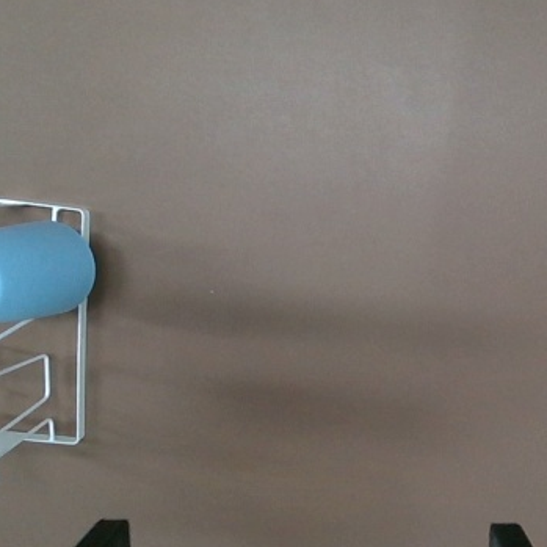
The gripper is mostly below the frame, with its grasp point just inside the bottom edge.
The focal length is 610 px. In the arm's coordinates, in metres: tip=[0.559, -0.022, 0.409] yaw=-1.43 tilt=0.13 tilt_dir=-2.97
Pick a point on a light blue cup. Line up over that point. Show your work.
Light blue cup: at (24, 271)
Going straight down, the gripper lands at: (338, 275)
Offset right in the image ≈ -0.229 m
Offset up in the image ≈ 0.027 m
Image right, in the arm's axes = (cos(yaw), sin(yaw)) = (cos(-1.43), sin(-1.43)) = (0.140, -0.990)
Image up, in the arm's axes = (-sin(yaw), cos(yaw)) = (0.990, 0.140)
Move = offset right × image right + offset up × image up = -0.229 × (0.140, -0.990) + 0.027 × (0.990, 0.140) = (-0.005, 0.230) m
Goal = tip + move = (0.559, -0.022) + (-0.005, 0.230) = (0.554, 0.208) m
Length of the move = √((-0.005)² + 0.230²) = 0.230 m
Lined up before moving (within 0.02 m)? 0.230 ≥ 0.02, so no
